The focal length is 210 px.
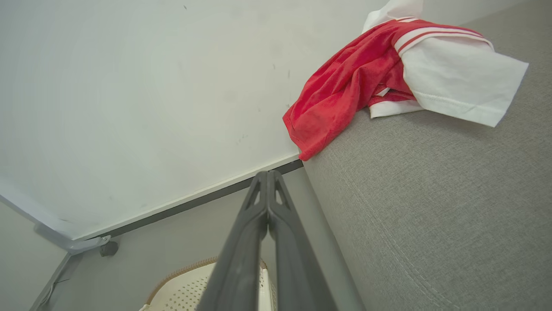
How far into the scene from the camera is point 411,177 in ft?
0.751

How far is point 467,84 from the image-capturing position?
20.8 centimetres

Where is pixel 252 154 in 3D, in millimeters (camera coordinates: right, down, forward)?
(-91, -61, 755)

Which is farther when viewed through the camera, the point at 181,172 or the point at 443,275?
the point at 181,172

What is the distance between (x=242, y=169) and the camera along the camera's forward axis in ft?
2.592

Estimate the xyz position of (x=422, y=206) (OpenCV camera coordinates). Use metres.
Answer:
(0.144, 0.035, 0.205)

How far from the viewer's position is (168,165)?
744 millimetres

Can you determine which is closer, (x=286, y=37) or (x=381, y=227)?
(x=381, y=227)

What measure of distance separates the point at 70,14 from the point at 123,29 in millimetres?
119

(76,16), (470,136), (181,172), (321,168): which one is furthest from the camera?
(181,172)

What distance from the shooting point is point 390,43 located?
26.3 cm

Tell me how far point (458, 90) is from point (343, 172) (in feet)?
0.512

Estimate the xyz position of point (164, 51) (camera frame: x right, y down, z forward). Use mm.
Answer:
(-296, -313, 539)

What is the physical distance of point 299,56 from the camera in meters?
0.584

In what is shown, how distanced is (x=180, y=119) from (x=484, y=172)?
69.9 cm

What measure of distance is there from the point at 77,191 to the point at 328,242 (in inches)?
36.53

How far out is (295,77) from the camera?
61.5 centimetres

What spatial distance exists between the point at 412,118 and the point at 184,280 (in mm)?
580

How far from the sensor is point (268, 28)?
53.5 centimetres

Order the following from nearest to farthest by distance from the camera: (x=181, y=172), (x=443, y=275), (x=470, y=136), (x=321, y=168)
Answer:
(x=443, y=275) → (x=470, y=136) → (x=321, y=168) → (x=181, y=172)

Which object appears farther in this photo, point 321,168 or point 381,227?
point 321,168

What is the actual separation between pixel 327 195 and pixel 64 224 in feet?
3.708

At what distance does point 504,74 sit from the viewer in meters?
0.187
